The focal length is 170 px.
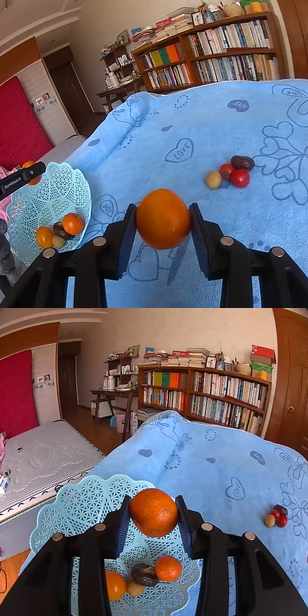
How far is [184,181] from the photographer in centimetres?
29.2

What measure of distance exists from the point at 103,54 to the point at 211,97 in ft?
9.242

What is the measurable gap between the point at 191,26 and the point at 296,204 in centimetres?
149.1

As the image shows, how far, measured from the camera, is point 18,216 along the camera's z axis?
10.83 inches

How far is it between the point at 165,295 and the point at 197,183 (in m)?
0.181

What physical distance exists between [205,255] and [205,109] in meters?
0.464

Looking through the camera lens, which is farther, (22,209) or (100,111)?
(100,111)

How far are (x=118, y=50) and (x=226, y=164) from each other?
2.667 metres

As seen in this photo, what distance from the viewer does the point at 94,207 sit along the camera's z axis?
319 mm

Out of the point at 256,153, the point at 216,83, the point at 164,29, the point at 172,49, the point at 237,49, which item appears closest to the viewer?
the point at 256,153

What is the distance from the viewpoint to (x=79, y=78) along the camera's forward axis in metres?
4.952

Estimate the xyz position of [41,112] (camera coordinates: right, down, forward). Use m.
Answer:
(-2.356, -0.887, 3.029)

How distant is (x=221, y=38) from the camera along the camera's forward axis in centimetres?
106.3

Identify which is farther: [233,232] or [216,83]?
[216,83]

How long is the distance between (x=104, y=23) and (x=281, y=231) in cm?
337.9

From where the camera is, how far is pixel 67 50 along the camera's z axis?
420.5 centimetres

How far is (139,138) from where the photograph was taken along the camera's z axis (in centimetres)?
47.2

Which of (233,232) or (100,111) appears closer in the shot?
(233,232)

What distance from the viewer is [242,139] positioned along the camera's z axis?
1.041 feet

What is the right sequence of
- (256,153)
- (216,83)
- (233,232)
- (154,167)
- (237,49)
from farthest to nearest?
(237,49)
(216,83)
(154,167)
(256,153)
(233,232)

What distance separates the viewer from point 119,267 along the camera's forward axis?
0.061 m

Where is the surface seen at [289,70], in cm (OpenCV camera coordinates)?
(99.9, -65.4, 89.6)

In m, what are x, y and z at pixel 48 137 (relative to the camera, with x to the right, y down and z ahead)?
(-2.218, -0.384, 3.155)
